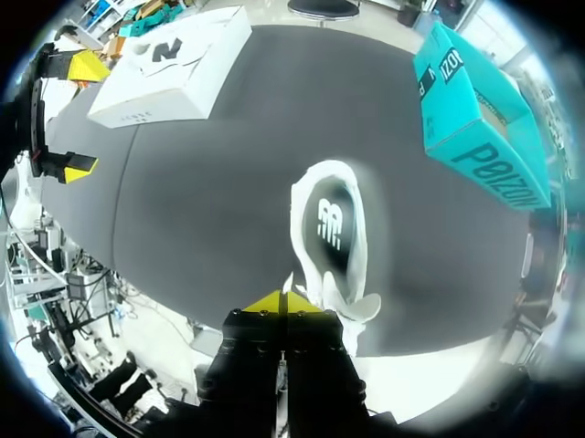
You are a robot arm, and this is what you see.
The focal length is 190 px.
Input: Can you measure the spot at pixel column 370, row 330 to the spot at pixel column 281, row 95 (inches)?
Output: 17.5 in.
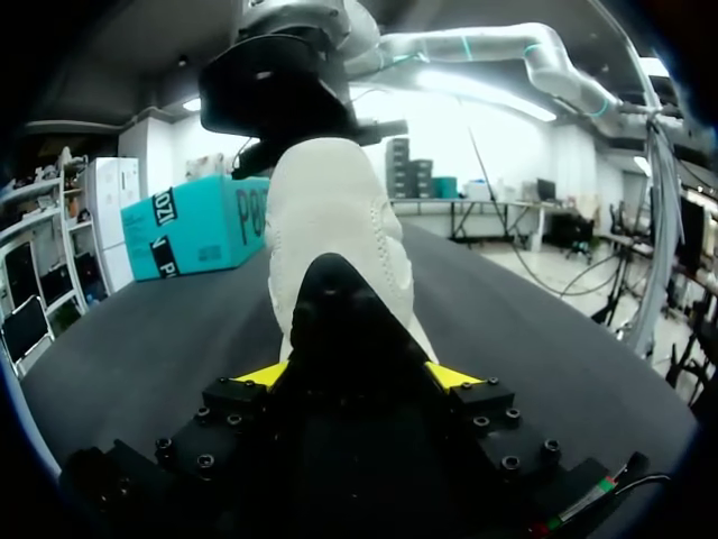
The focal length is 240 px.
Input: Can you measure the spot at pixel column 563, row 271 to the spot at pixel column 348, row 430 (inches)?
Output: 131.4 in.
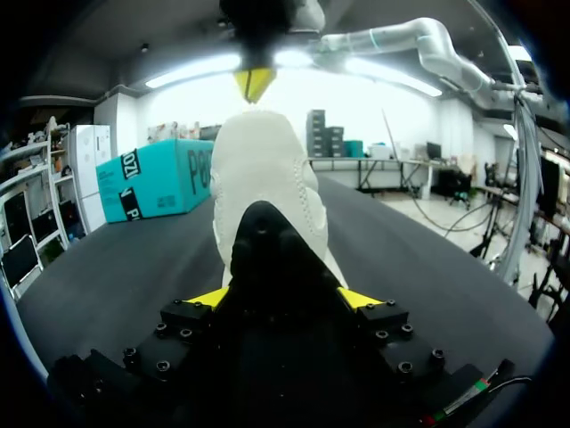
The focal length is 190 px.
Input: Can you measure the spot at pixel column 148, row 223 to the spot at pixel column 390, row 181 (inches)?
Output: 156.0 in.
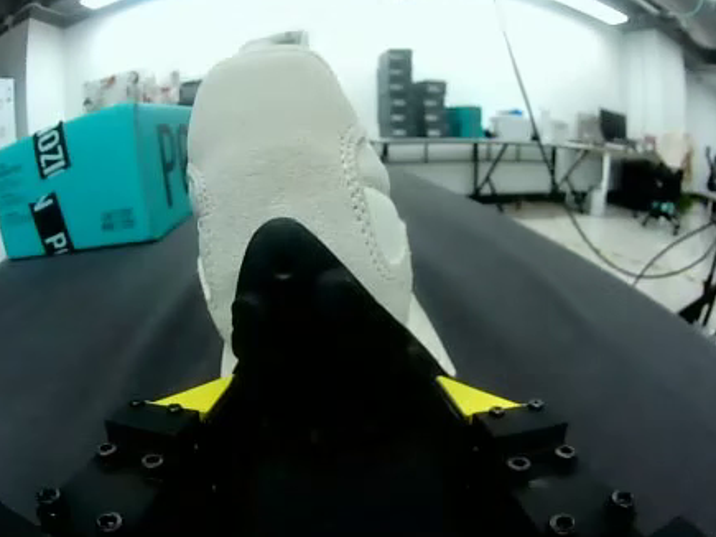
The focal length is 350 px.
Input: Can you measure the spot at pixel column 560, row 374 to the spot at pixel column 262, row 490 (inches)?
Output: 5.0 in.
